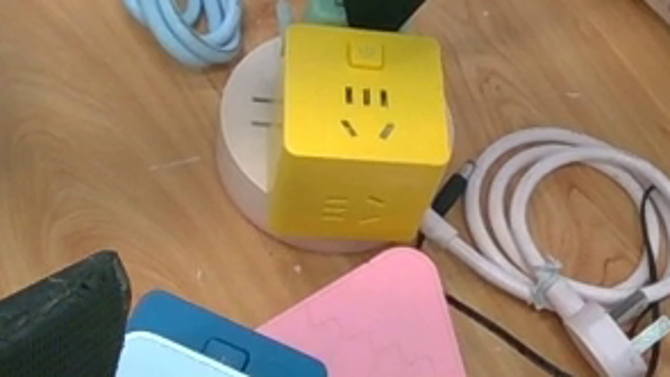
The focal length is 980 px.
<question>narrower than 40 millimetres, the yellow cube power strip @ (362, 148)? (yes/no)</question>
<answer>no</answer>
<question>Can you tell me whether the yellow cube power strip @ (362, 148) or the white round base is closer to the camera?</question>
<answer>yellow cube power strip</answer>
